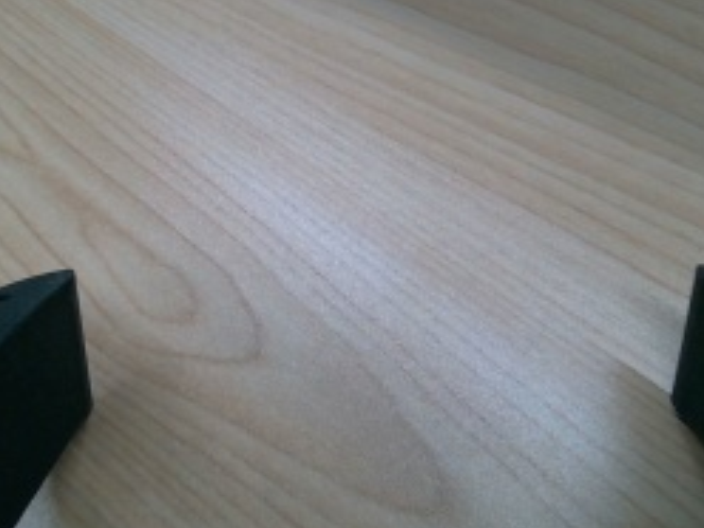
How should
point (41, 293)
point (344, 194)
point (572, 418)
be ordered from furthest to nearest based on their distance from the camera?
point (344, 194), point (572, 418), point (41, 293)

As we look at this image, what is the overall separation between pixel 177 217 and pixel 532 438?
69mm

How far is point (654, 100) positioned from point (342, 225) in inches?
2.97

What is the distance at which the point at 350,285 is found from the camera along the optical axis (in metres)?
0.10

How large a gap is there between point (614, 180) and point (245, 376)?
78mm

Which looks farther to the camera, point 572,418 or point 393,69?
point 393,69

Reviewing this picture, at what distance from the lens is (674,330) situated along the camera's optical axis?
0.10 m

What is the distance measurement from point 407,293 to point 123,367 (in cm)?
4.6

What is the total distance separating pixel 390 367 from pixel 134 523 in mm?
42

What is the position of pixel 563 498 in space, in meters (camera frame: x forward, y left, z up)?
(0.085, -0.028, -0.032)

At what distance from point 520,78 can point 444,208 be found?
4.3cm

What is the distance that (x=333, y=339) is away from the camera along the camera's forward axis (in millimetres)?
97

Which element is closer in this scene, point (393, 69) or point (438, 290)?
point (438, 290)

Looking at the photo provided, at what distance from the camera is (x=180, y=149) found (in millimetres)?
119

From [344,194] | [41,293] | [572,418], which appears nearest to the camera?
[41,293]

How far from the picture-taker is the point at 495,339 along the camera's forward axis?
99 millimetres

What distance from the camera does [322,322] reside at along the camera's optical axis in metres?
0.10

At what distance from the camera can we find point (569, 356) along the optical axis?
0.320 ft

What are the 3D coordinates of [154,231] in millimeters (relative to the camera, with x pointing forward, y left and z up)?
(107, 35, 6)

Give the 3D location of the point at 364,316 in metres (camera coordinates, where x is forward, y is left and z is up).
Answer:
(0.100, -0.002, -0.008)

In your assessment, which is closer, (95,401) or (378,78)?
(95,401)

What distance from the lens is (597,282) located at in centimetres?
10.6

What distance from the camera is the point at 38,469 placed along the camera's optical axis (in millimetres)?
68
